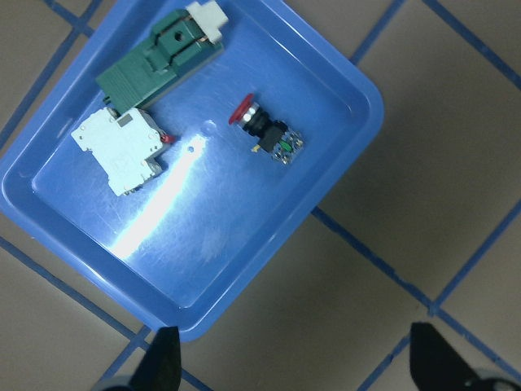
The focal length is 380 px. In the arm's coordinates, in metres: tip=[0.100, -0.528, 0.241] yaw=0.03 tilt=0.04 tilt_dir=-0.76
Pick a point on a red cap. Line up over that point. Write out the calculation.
Red cap: at (245, 105)
Spot straight below the gripper: (267, 220)
Error right in the picture ≈ -0.022 m
Error up in the picture ≈ 0.117 m
Picture right, in the arm's axes = (cos(yaw), sin(yaw)) = (cos(0.03), sin(0.03)) = (1.000, 0.030)
Picture up, in the arm's axes = (-sin(yaw), cos(yaw)) = (-0.030, 1.000)
Move = error right × picture right + error up × picture up = -0.022 × (1.000, 0.030) + 0.117 × (-0.030, 1.000) = (-0.026, 0.116) m
New position = tip + move = (0.100, -0.528) + (-0.026, 0.116) = (0.074, -0.412) m
Length of the move = √((-0.026)² + 0.116²) = 0.119 m
Lined up to begin with (within 0.02 m)? 0.119 ≥ 0.02, so no
